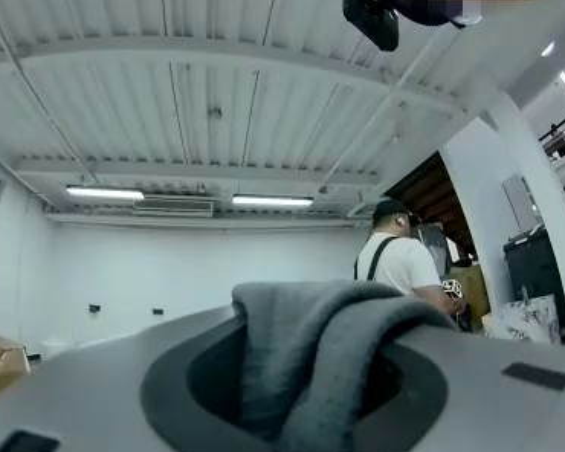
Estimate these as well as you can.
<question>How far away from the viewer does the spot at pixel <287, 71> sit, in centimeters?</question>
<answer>about 141.4 centimeters</answer>
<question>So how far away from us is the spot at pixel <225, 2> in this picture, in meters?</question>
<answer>about 1.045 meters</answer>
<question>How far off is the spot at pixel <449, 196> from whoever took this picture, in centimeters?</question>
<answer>about 310.7 centimeters</answer>
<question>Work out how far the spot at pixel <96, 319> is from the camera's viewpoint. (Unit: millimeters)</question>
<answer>about 3136 millimeters</answer>
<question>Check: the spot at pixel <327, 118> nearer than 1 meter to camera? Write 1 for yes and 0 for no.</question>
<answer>0</answer>
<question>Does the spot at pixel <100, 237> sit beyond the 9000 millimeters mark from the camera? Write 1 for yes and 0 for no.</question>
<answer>0</answer>
